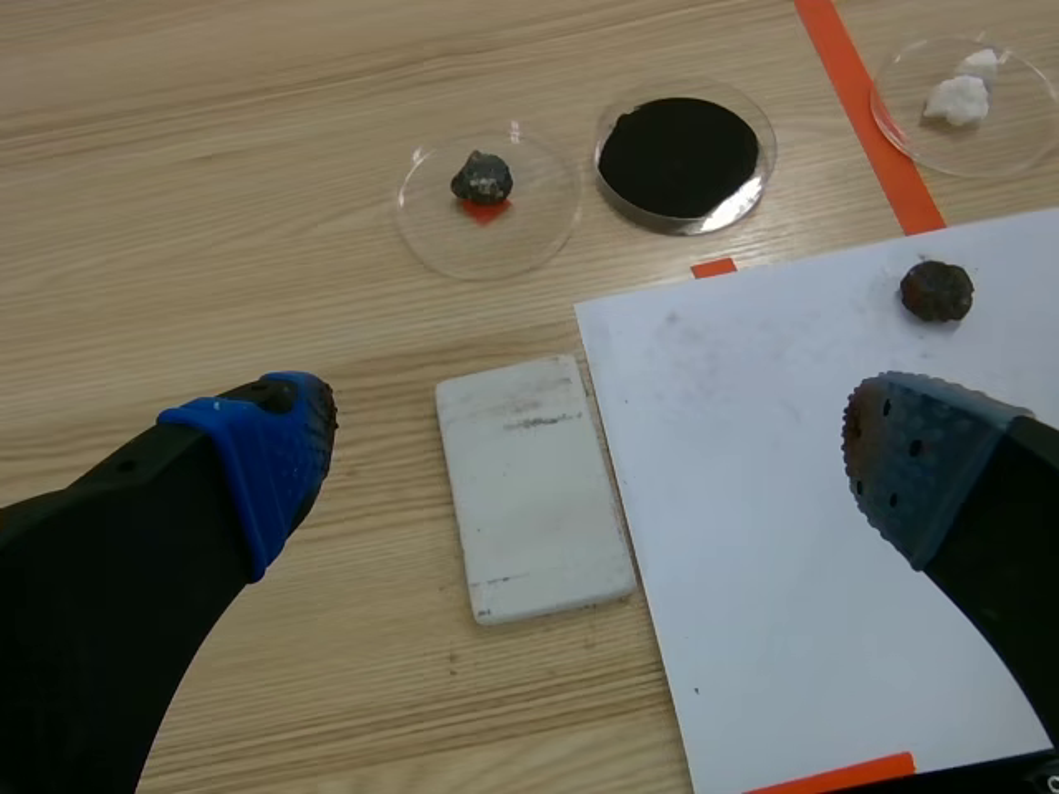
Checking: how far is the dark brown mineral at x=935, y=288 from my camera right now? Round it.
About 27 cm.

What's the grasp width for the white slab at x=541, y=536? Round it.
About 6 cm.

Tell me the distance between the camera and the white slab at x=541, y=536. Round it.
About 25 cm.

In the real world, how long is the white slab at x=541, y=536? Round it.
About 10 cm.

